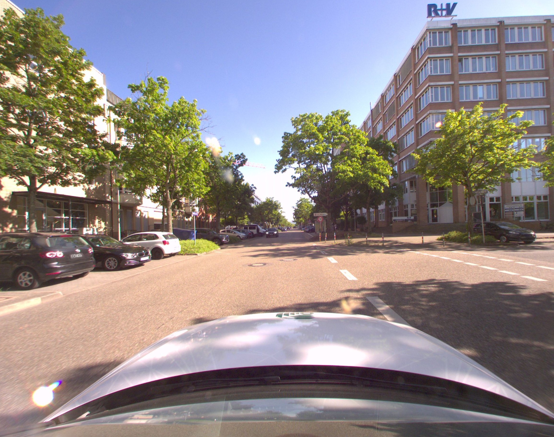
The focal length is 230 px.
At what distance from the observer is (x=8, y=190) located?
53.2 ft

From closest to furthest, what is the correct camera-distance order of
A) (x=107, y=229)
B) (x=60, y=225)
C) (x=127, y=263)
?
(x=127, y=263)
(x=60, y=225)
(x=107, y=229)

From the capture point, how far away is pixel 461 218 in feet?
85.0

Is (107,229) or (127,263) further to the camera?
(107,229)

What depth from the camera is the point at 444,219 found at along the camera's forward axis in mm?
30587

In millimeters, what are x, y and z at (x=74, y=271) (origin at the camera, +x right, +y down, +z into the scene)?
(-6200, 1617, 7502)

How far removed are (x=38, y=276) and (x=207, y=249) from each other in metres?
9.59

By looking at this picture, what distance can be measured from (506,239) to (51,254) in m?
22.5

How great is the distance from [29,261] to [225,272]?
5373 mm

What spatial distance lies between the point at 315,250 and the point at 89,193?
21228 millimetres

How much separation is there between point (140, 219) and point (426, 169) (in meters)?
30.2

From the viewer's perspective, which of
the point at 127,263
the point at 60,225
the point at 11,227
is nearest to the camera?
the point at 127,263

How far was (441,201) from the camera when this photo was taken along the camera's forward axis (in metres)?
31.5

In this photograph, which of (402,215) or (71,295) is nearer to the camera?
(71,295)

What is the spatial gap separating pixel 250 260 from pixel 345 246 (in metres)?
8.24

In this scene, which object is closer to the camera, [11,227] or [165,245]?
[165,245]

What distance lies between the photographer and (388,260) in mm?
9170

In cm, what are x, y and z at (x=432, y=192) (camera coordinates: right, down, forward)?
(2387, -388, 3389)

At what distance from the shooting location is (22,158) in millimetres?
11093

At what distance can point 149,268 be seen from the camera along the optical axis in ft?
32.3

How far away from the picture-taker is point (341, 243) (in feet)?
60.0

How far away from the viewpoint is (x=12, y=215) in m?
16.3

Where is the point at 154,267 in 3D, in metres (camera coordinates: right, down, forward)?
(-5.13, 2.07, 10.12)
